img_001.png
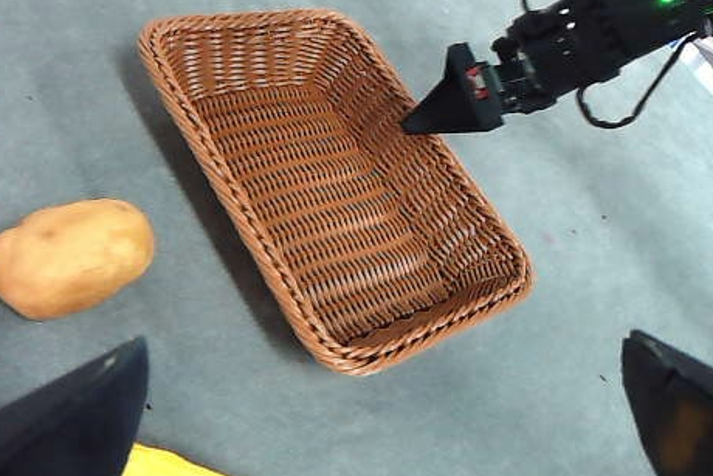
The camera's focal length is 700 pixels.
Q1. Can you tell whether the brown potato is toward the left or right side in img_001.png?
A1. left

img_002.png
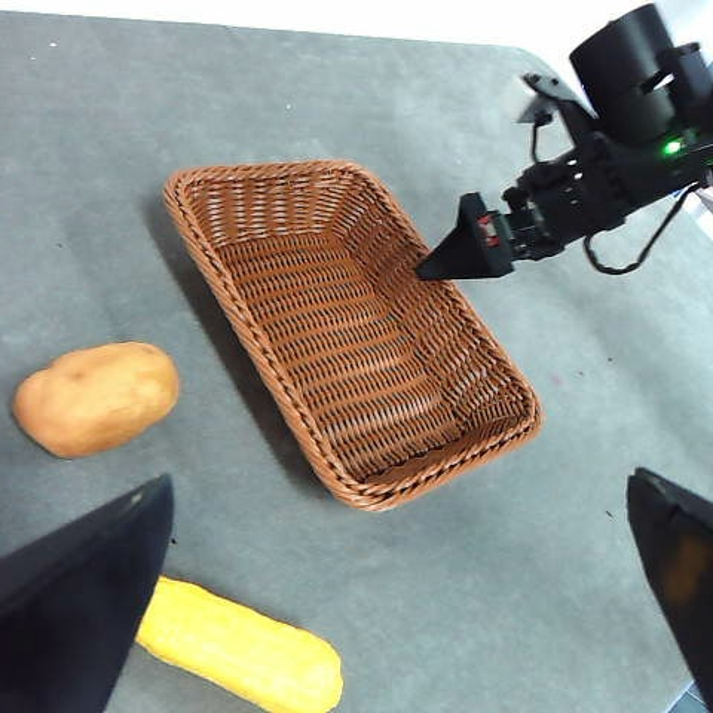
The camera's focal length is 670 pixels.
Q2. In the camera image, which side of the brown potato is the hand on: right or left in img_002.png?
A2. right

